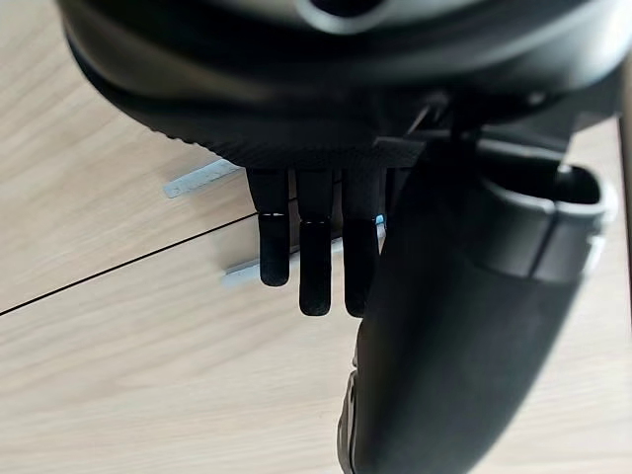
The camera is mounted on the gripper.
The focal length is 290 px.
Camera distance of pixel <326, 363>, in centimeters? Roughly is fine. Digits only.
Answer: 21
please estimate depth for pixel <15, 385>
Give it in centimeters. Roughly is fine. Digits only.
Answer: 26
How far from the camera would you say pixel <49, 357> is, in centimeters? Roughly is fine. Digits only.
Answer: 24
